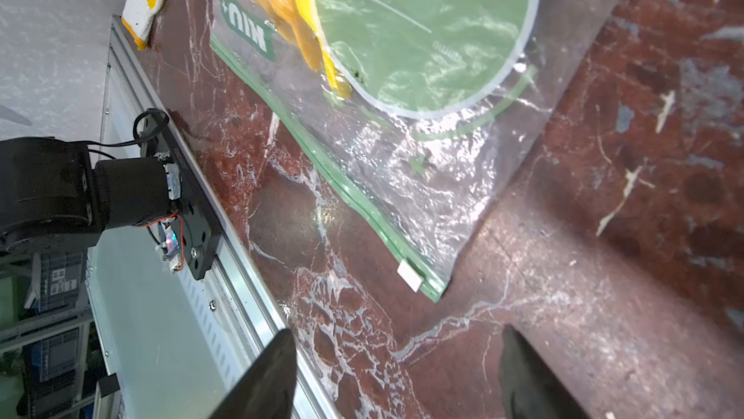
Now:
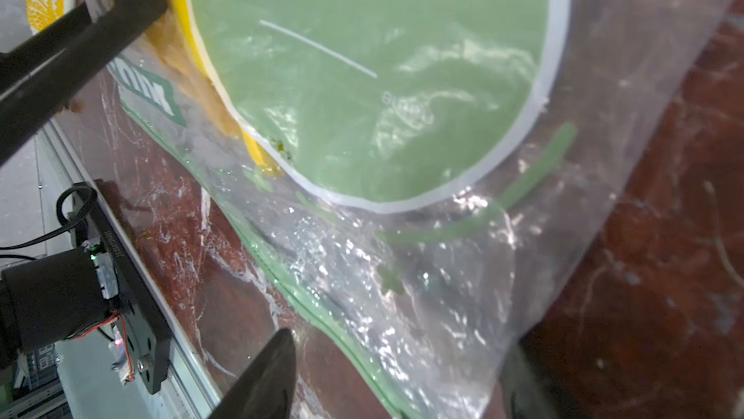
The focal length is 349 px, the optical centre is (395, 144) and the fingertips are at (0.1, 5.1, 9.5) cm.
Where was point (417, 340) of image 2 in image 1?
[428, 206]
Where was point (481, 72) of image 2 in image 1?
[491, 34]
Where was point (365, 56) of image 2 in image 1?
[425, 19]
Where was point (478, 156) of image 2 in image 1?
[483, 84]
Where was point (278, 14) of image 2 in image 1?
out of view
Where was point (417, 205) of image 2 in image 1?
[443, 114]
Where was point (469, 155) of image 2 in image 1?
[478, 83]
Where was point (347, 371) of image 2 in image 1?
[370, 240]
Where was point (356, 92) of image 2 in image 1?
[416, 41]
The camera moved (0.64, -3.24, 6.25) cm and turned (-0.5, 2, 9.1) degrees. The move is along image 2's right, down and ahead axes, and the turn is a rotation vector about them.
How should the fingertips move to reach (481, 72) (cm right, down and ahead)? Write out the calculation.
Same point in image 1: (491, 34)
Lens distortion: small, but non-square pixels can throw off triangulation
Estimated depth: about 7.7 cm
Right of the camera = (x - centre x) * depth / focal length = (481 - 395) * 7.7 / 349 = 1.9 cm
Down from the camera = (y - centre y) * depth / focal length = (72 - 144) * 7.7 / 349 = -1.6 cm
Offset = (right, down, depth) - fingertips = (1.9, -1.6, 7.7) - (0.1, 5.1, 9.5) = (1.8, -6.7, -1.8) cm
Between the fingers? no
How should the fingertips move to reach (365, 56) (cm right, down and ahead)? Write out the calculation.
Same point in image 1: (425, 19)
Lens distortion: small, but non-square pixels can throw off triangulation
Estimated depth: about 9.1 cm
Right of the camera: about -0.8 cm
Down from the camera: about -2.1 cm
Offset = (right, down, depth) - fingertips = (-0.8, -2.1, 9.1) - (0.1, 5.1, 9.5) = (-0.9, -7.2, -0.4) cm
Between the fingers? no
